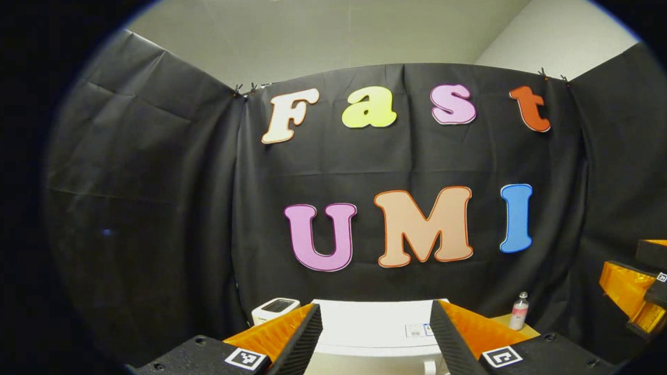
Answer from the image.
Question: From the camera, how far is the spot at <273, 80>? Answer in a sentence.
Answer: Relative to the camera, the spot at <273, 80> sits at a depth of 51.4 inches.

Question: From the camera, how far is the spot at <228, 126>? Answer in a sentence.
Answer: Relative to the camera, the spot at <228, 126> sits at a depth of 40.1 inches.

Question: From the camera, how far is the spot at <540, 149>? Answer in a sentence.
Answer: Relative to the camera, the spot at <540, 149> sits at a depth of 24.2 inches.

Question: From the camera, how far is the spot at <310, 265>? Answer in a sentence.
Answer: Relative to the camera, the spot at <310, 265> sits at a depth of 32.0 inches.

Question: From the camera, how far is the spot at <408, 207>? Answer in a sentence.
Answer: Relative to the camera, the spot at <408, 207> sits at a depth of 28.9 inches.

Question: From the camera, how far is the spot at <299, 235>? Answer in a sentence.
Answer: Relative to the camera, the spot at <299, 235> sits at a depth of 33.2 inches.

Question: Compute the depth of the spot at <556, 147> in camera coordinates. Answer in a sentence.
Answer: The range from the camera to the spot at <556, 147> is 22.9 inches.

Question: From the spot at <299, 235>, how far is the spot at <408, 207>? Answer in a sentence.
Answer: The spot at <408, 207> lies at a distance from the spot at <299, 235> of about 16.9 inches.

